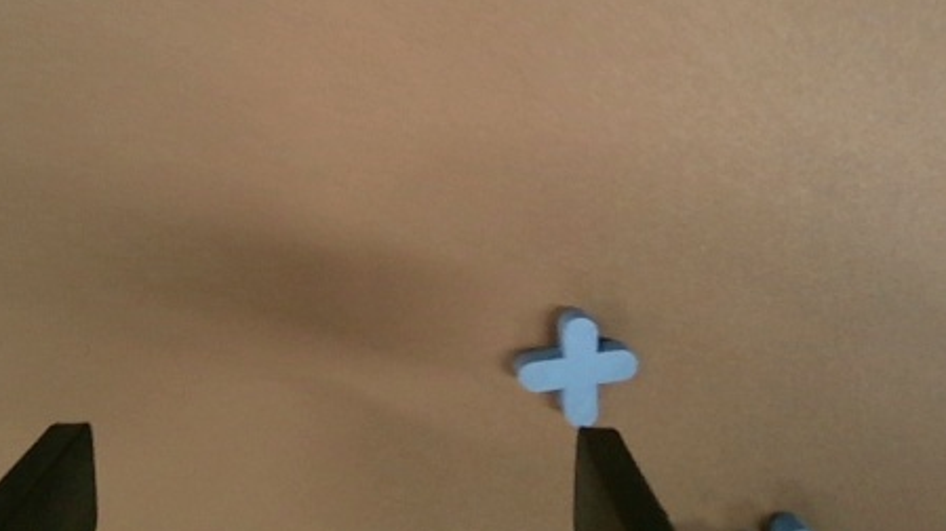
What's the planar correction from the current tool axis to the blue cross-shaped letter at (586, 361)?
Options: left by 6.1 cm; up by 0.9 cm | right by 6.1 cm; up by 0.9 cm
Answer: right by 6.1 cm; up by 0.9 cm
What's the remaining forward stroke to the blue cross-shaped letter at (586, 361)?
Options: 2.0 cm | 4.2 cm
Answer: 4.2 cm
